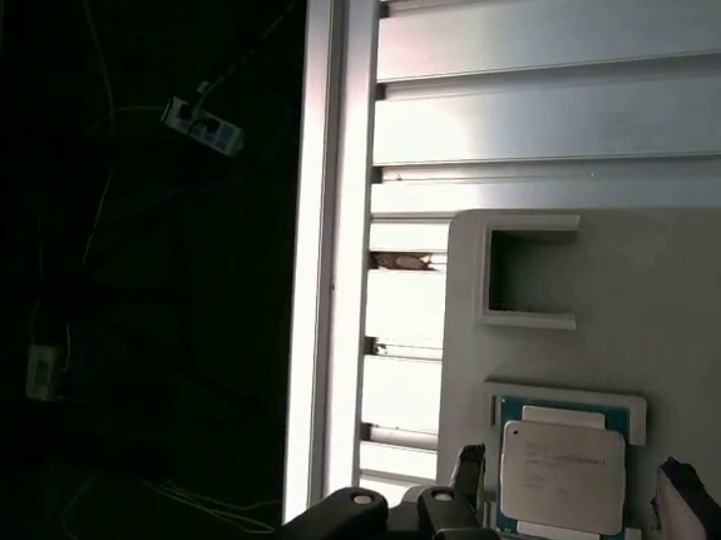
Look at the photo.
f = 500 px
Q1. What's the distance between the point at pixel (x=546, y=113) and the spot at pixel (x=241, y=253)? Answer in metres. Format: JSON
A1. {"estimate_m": 0.988}

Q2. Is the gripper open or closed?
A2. It is open.

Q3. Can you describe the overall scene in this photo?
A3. A gripper reaches in from the bottom edge toward a square processor chip seated in a light grey holder, which also has an empty slot. The holder rests on a shiny, grooved metal surface. To the left is a dark area with cables and what looks like a power strip.

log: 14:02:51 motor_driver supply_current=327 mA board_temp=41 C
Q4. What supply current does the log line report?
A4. The log line reports a supply current of 327 mA.

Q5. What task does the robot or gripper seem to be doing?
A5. It seems to be picking up a processor chip from a holder or placing it there.

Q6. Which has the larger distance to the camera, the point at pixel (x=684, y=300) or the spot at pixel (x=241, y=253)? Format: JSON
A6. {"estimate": "spot at pixel (x=241, y=253)"}

